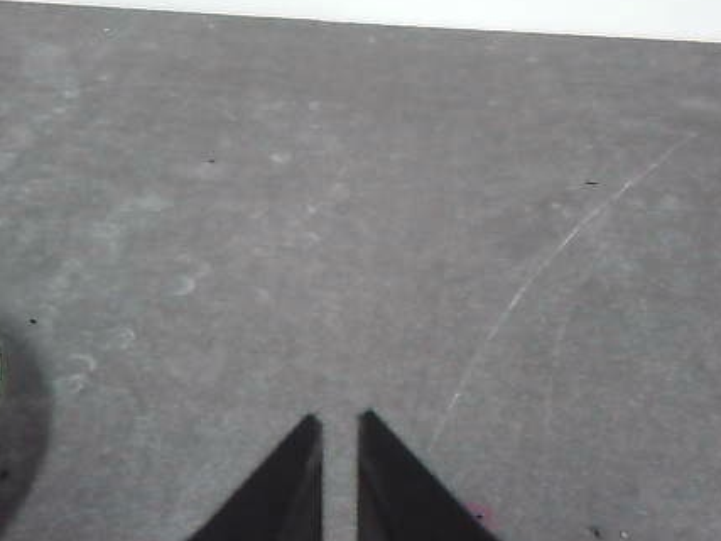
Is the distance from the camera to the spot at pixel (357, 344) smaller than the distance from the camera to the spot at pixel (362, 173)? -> yes
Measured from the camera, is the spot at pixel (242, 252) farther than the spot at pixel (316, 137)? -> no
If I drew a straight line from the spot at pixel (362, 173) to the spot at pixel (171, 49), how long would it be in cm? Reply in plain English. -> About 24.4 cm, straight-line.
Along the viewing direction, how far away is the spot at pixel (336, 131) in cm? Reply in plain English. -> 49.6 cm.
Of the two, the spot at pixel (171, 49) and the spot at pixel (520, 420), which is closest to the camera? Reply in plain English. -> The spot at pixel (520, 420), I think.
